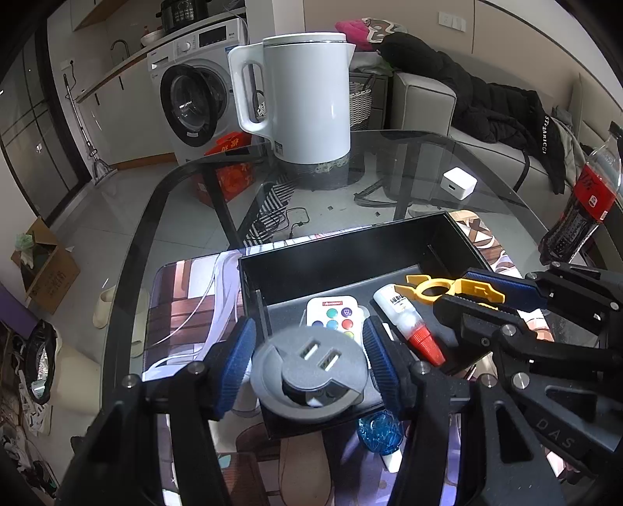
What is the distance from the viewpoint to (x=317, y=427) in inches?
3.77

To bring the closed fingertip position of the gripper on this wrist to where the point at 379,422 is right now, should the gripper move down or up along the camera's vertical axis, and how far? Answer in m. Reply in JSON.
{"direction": "down", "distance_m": 0.081}

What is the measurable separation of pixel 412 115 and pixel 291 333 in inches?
32.98

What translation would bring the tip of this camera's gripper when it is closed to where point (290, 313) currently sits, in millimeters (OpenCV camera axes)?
(-17, 14, 79)

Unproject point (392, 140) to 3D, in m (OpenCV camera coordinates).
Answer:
(0.173, -0.249, 0.440)

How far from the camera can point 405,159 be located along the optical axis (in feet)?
1.272

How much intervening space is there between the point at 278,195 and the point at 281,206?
2.5cm

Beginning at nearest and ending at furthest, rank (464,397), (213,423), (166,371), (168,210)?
(464,397) → (213,423) → (166,371) → (168,210)

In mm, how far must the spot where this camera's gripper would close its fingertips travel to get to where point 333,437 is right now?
102

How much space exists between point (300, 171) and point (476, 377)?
36.6 centimetres

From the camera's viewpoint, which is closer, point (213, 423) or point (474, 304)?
point (474, 304)

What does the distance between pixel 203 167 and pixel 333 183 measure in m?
0.267

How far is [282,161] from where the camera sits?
1.301 feet

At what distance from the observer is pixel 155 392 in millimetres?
63

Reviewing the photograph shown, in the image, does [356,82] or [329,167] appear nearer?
[329,167]

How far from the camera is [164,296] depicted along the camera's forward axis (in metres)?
0.228

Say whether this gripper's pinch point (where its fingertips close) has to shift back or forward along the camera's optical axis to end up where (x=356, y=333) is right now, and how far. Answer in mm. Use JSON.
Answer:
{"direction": "forward", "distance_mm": 37}

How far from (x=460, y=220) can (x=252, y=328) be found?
29.8cm

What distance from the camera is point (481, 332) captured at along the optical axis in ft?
0.278

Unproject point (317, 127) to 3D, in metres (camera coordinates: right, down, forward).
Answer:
(0.012, -0.208, 0.339)

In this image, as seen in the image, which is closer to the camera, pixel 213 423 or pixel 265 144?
pixel 213 423

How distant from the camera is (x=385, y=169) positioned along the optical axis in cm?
36.4

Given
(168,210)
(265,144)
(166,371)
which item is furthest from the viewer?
(265,144)

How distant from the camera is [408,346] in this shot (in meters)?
0.176

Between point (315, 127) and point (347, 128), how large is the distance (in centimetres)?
7.0

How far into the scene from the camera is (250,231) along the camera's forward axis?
11.39 inches

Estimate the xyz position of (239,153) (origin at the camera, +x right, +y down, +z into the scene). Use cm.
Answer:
(-14.1, -20.9, 43.2)
